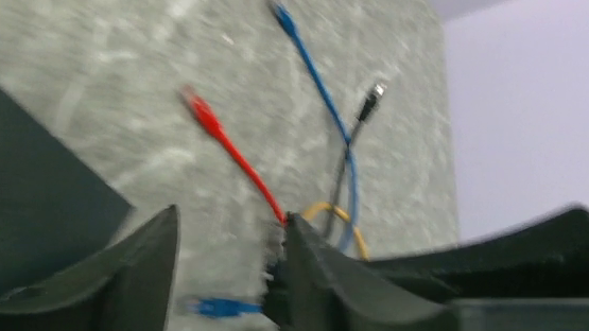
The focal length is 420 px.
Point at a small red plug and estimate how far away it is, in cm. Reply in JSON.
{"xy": [201, 109], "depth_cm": 29.4}
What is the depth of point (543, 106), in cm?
71.0
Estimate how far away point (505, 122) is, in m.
0.75
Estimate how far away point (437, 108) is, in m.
0.73
